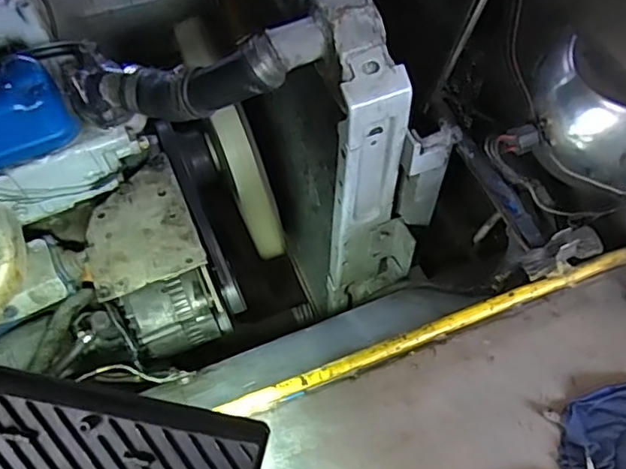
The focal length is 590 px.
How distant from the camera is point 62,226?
86.0cm

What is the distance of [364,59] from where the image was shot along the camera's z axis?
652 mm

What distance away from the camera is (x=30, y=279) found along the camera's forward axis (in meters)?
0.80

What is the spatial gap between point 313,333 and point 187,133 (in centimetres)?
42.8

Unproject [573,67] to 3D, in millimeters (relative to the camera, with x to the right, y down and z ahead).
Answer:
(273, -175, 633)

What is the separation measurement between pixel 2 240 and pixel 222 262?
0.917ft

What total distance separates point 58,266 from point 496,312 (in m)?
0.59

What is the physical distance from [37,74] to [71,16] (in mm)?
464

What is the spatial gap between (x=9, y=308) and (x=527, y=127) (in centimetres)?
69.2

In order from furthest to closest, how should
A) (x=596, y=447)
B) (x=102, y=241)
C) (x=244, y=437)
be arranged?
(x=102, y=241)
(x=596, y=447)
(x=244, y=437)

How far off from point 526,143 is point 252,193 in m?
0.46

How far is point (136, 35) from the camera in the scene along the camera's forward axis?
1204 millimetres

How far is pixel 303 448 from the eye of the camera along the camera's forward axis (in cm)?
51.8

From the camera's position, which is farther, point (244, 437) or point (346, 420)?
point (346, 420)

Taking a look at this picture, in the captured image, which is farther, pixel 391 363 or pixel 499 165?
pixel 499 165

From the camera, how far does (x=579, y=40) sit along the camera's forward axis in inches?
25.60

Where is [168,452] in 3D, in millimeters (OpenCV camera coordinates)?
(-88, 134, 356)

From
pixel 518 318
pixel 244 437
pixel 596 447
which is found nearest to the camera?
pixel 244 437

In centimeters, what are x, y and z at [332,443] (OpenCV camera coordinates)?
(1.7, 18.7, 51.9)

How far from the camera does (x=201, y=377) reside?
715mm

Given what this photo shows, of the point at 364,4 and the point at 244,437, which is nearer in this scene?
the point at 244,437

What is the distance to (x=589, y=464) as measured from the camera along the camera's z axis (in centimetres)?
48.7

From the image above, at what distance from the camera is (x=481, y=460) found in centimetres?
50.5
